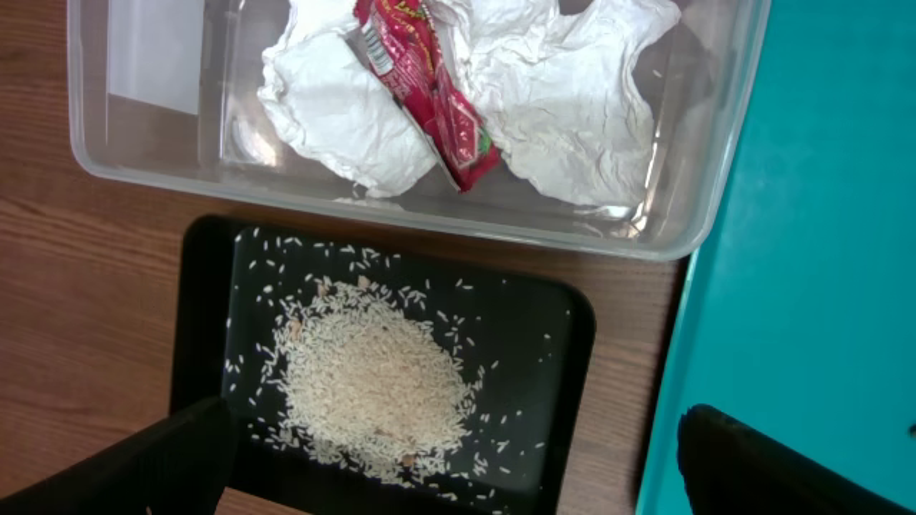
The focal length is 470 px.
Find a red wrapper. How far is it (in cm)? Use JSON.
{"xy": [398, 33], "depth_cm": 26.8}
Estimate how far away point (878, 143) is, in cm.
25.2
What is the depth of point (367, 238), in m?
0.321
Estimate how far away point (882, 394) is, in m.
0.263
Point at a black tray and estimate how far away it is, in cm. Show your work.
Location: (525, 308)
Edges: (175, 347), (574, 424)
Size in the image = sqrt((574 - 175)^2 + (424 - 347)^2) = 406 px
Real size ≈ 27.7 cm
Distance from the camera = focal length * real size / size in the image = 470 * 27.7 / 406 = 32.1 cm
